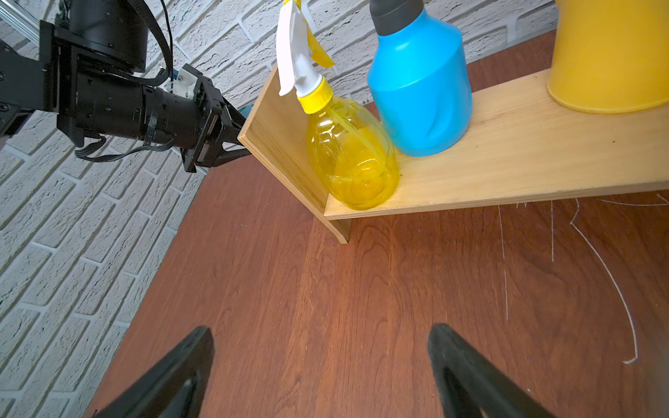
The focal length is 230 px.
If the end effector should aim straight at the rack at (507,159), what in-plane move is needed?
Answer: Go 18.2 centimeters to the right and 2.2 centimeters up.
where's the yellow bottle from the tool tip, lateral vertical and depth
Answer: 2.9 centimeters to the right, 2.3 centimeters up and 17.5 centimeters forward, gripper frame.
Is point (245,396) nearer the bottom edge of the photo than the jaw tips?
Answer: Yes.
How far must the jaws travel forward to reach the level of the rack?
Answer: I'd say 16.6 centimeters.
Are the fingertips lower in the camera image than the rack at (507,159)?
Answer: Yes.
